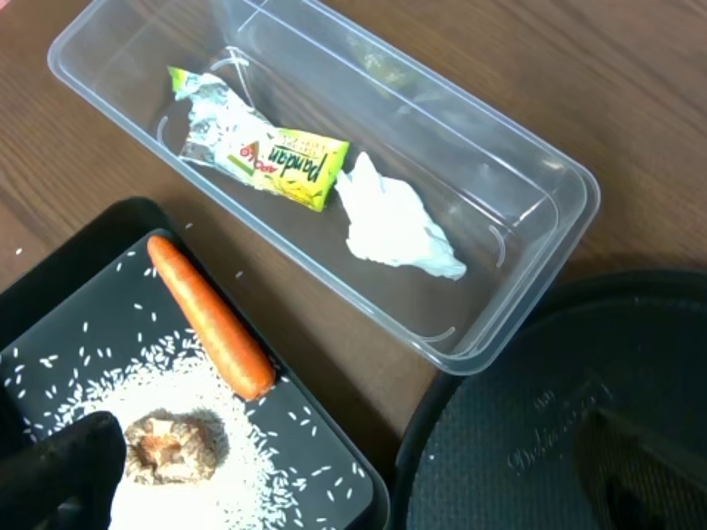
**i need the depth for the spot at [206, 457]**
29.8 cm

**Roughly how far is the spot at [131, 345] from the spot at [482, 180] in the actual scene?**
27.7 cm

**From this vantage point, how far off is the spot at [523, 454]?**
30.3 cm

